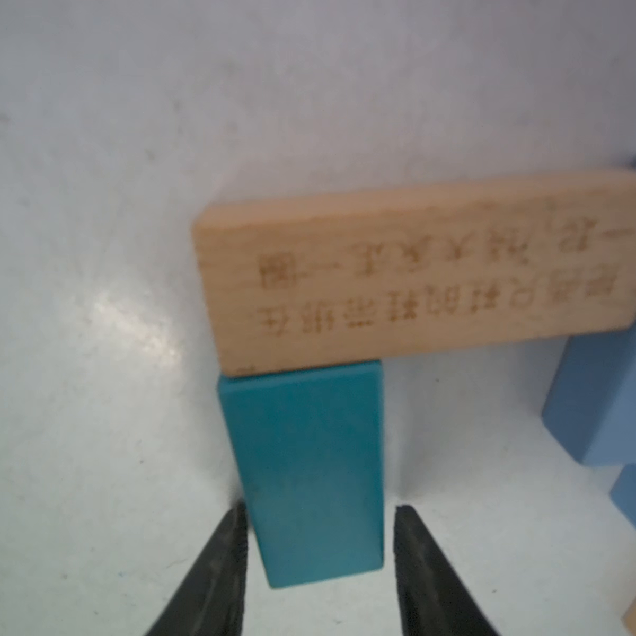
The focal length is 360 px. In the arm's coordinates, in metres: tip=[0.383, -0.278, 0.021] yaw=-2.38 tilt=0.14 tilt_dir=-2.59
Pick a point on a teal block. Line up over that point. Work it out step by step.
Teal block: pixel (306, 440)
Going straight down, the gripper lands at: (307, 519)
Error right in the picture ~ -0.001 m
Error up in the picture ~ 0.038 m
Picture right, in the arm's axes = (cos(yaw), sin(yaw)) = (cos(-2.38), sin(-2.38)) = (-0.724, -0.690)
Picture up, in the arm's axes = (-sin(yaw), cos(yaw)) = (0.690, -0.724)
Move = error right * picture right + error up * picture up = -0.001 * (-0.724, -0.690) + 0.038 * (0.690, -0.724) = (0.027, -0.027) m
New position = tip + move = (0.383, -0.278) + (0.027, -0.027) = (0.410, -0.305) m
Length of the move = sqrt(0.027**2 + (-0.027)**2) = 0.038 m
Lined up before the move (within 0.02 m)? 0.038 >= 0.02, so no
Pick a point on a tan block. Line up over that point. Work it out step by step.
Tan block: pixel (437, 275)
Going straight down, the gripper lands at: (307, 519)
Error right in the picture ~ 0.020 m
Error up in the picture ~ 0.068 m
Picture right, in the arm's axes = (cos(yaw), sin(yaw)) = (cos(-2.38), sin(-2.38)) = (-0.724, -0.690)
Picture up, in the arm's axes = (-sin(yaw), cos(yaw)) = (0.690, -0.724)
Move = error right * picture right + error up * picture up = 0.020 * (-0.724, -0.690) + 0.068 * (0.690, -0.724) = (0.032, -0.063) m
New position = tip + move = (0.383, -0.278) + (0.032, -0.063) = (0.415, -0.341) m
Length of the move = sqrt(0.032**2 + (-0.063)**2) = 0.071 m
Lined up before the move (within 0.02 m)? 0.071 >= 0.02, so no
